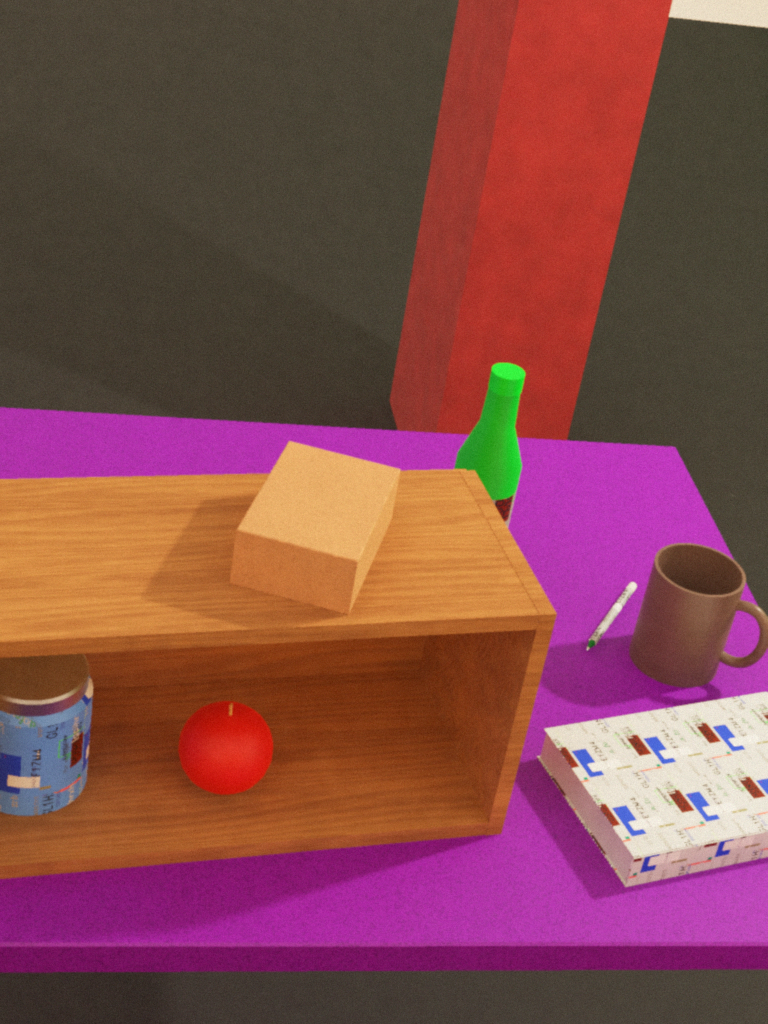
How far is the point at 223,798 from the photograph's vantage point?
4.354 ft

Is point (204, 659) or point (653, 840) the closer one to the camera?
point (653, 840)

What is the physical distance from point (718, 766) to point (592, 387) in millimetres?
2162

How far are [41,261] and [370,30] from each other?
2008mm

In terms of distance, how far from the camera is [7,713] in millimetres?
1227

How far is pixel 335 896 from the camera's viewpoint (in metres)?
1.277

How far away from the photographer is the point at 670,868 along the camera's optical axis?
134.0 centimetres

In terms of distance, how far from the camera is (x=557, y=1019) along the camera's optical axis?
83.36 inches

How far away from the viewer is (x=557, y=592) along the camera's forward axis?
165.1 centimetres

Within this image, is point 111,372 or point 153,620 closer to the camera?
point 153,620

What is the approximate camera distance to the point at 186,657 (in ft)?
4.660

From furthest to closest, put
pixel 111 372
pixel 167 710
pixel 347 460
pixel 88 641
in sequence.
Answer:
pixel 111 372 > pixel 167 710 > pixel 347 460 > pixel 88 641

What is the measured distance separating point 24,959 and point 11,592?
260mm

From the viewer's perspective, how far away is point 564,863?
4.404 ft

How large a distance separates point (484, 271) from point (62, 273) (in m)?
1.176

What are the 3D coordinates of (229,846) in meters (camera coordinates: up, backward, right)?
(-0.249, -1.286, -0.115)

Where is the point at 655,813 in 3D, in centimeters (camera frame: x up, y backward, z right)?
(-23.8, -136.0, 21.4)
